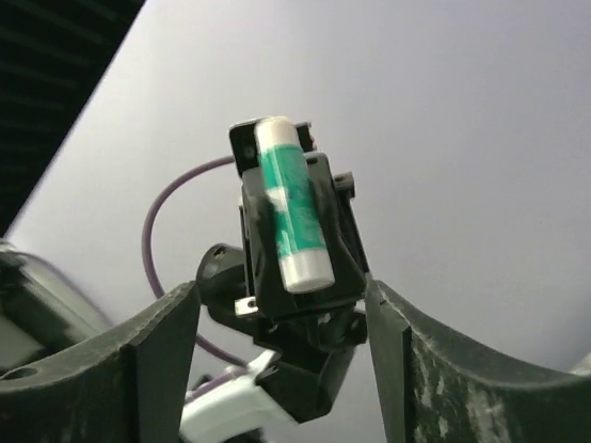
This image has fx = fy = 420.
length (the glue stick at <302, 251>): 7.5 cm
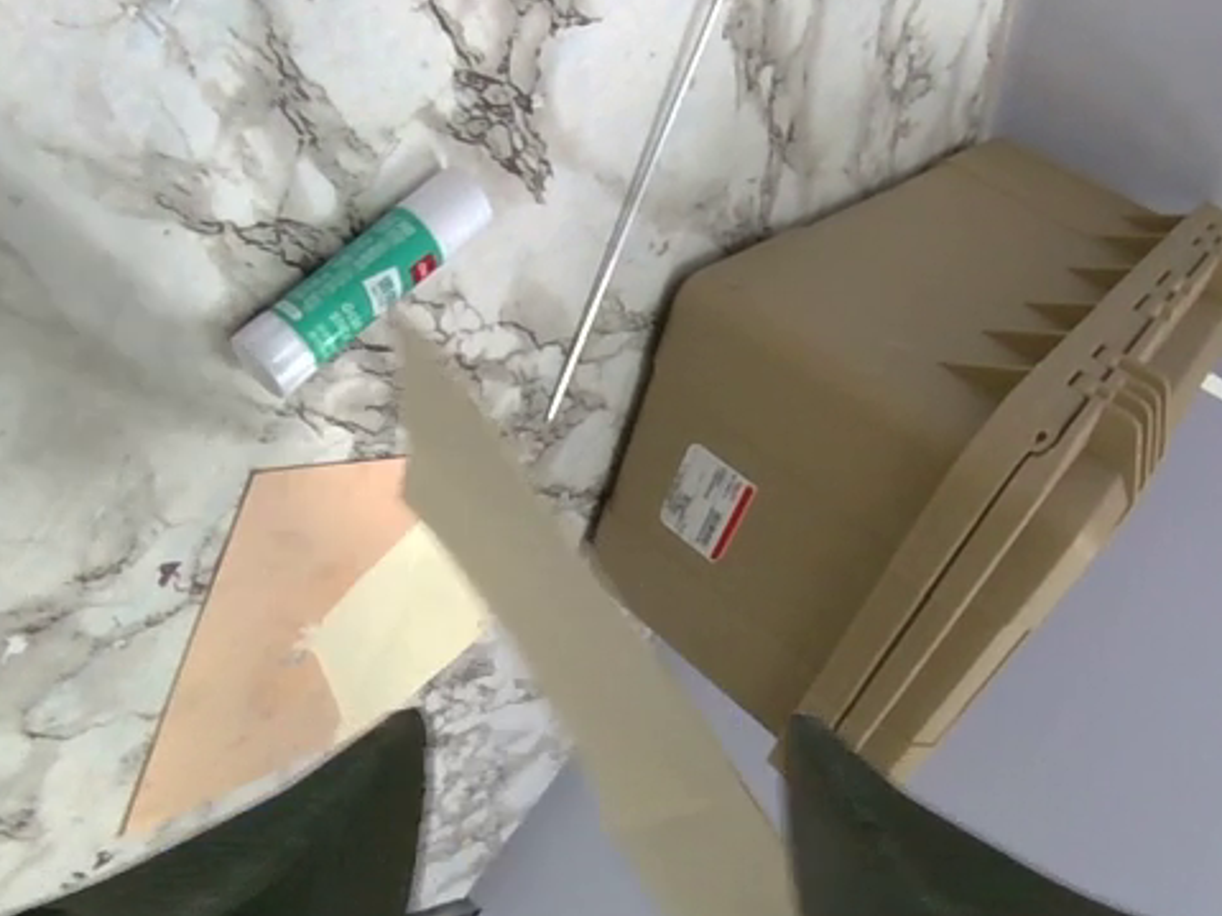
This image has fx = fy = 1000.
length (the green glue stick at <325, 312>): 8.2 cm
